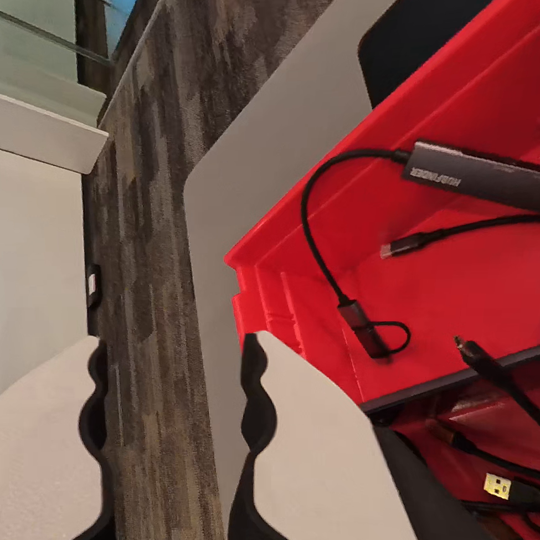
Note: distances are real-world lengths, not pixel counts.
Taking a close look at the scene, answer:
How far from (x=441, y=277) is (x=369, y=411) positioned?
123 mm

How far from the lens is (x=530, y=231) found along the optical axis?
1.001 feet

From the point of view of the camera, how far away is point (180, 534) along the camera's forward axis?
166.5cm

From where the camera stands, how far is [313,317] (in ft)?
1.20

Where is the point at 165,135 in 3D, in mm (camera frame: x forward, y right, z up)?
(2438, -571, 659)

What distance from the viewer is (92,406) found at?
0.09m

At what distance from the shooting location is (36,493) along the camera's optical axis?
0.206ft

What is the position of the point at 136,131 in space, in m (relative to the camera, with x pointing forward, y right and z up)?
(2.760, -0.823, 0.784)

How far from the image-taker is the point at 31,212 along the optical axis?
2.93m

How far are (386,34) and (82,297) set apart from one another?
2812 mm

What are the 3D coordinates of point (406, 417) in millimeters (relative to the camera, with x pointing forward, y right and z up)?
(290, 82, -95)

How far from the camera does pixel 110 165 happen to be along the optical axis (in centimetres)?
304.7

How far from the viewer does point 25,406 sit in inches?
3.28

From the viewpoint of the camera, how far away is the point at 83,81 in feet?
12.36
